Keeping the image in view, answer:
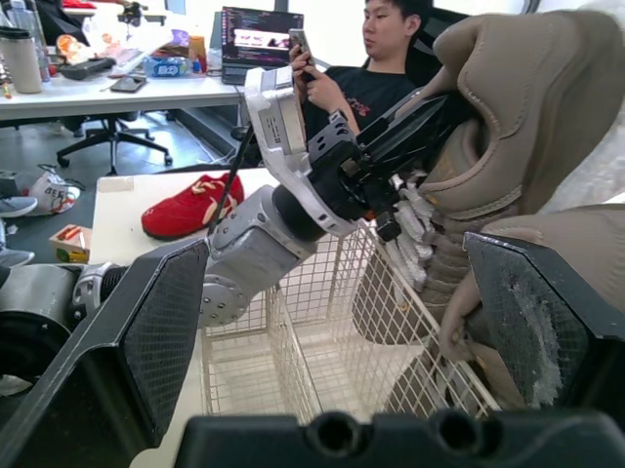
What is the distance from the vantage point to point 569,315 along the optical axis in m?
0.063

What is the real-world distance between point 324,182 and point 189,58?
140.1cm

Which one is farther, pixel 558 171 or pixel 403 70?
pixel 403 70

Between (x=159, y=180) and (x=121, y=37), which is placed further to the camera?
(x=121, y=37)

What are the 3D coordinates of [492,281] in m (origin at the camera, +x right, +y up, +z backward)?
(0.042, -0.011, -0.089)

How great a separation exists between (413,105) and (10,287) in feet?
0.984

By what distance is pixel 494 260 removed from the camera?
88 millimetres

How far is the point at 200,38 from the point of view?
1.381 m

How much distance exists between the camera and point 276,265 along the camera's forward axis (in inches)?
10.06

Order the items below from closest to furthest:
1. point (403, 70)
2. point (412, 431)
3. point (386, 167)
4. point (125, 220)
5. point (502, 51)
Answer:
point (412, 431)
point (502, 51)
point (386, 167)
point (125, 220)
point (403, 70)

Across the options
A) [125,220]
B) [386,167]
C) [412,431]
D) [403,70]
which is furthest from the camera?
[403,70]

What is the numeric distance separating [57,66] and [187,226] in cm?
108.0

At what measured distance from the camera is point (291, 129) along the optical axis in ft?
0.668

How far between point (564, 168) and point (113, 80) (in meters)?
1.408

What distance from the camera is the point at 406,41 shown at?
1.095 metres

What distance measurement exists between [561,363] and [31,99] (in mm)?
1343

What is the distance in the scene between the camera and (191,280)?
91 millimetres

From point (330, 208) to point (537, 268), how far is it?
0.161 meters

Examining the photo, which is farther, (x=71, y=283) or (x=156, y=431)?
(x=71, y=283)

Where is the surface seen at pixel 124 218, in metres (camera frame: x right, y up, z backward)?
(-0.303, 0.025, -0.607)

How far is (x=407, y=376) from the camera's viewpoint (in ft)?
0.927

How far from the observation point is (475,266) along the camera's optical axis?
98 millimetres

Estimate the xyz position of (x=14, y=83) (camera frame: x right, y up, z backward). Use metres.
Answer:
(-0.845, 0.427, -1.062)
